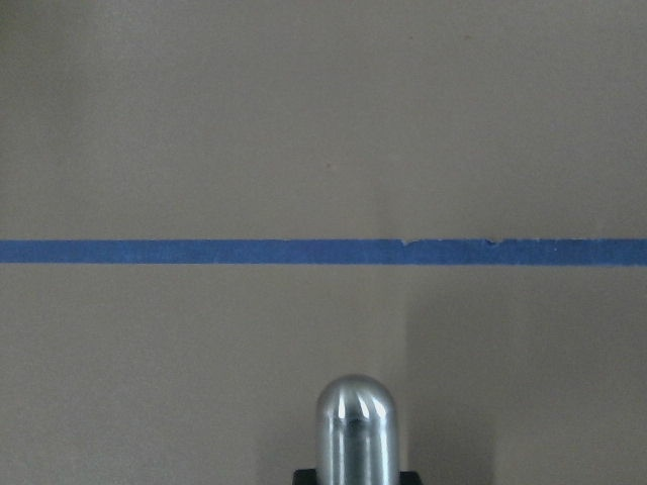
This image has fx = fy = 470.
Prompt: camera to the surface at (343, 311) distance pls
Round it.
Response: Depth: 0.18 meters.

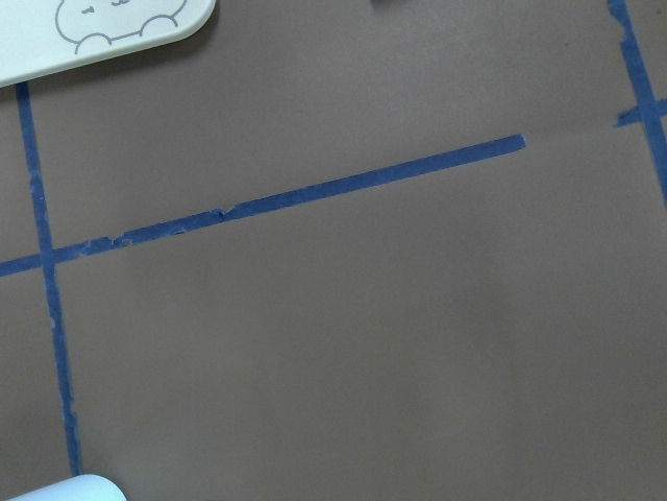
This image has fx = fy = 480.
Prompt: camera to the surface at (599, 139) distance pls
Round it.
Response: Depth: 0.29 meters.

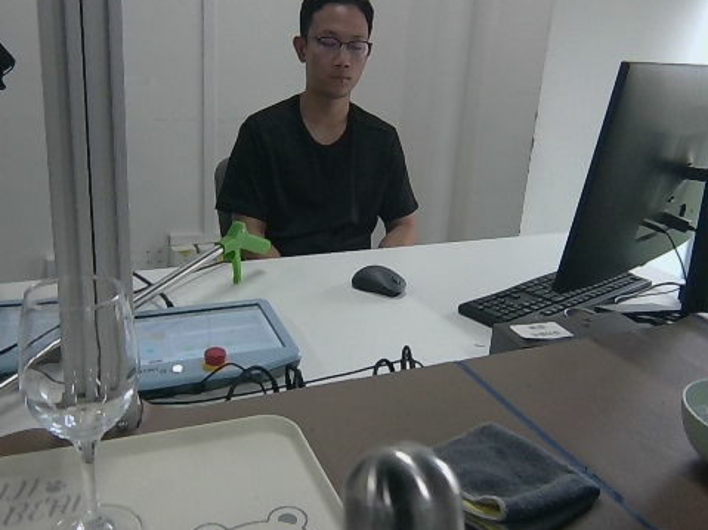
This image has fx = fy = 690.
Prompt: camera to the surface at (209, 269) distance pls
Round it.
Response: Depth: 1.36 meters.

